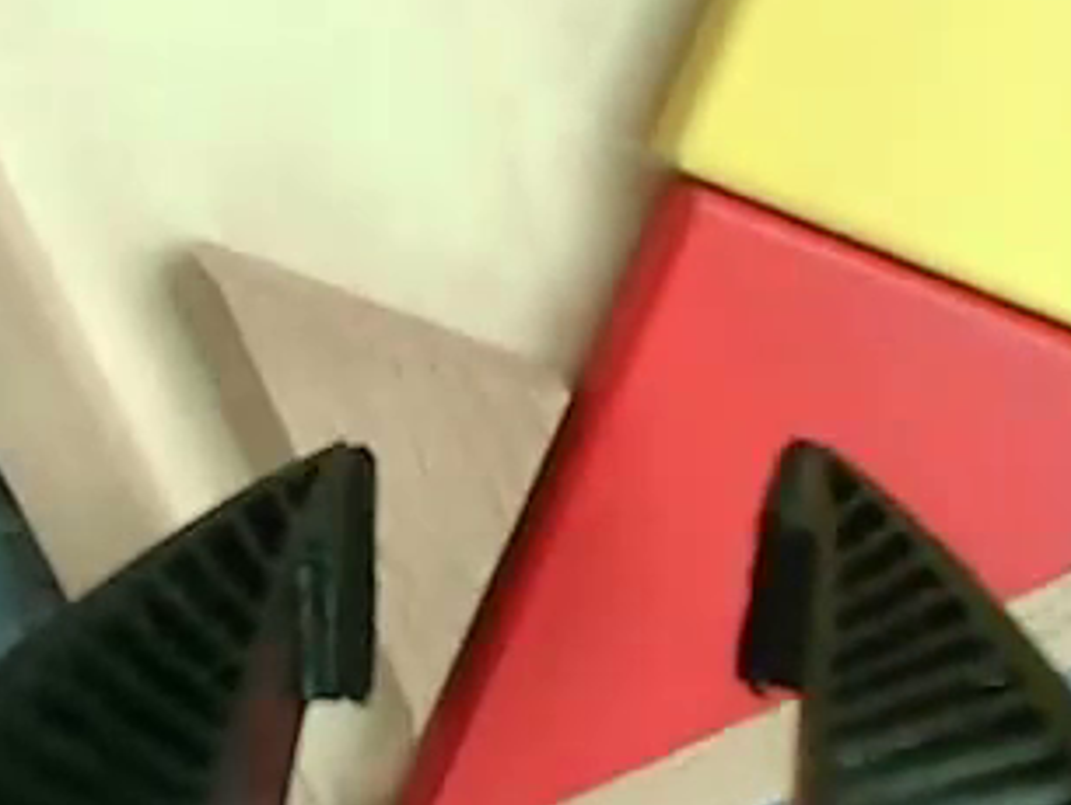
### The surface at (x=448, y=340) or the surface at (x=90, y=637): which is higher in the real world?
surface at (x=90, y=637)

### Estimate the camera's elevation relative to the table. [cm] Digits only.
13.8

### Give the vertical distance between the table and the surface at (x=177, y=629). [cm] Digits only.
4.4

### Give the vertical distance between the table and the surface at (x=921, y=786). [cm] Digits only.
6.3

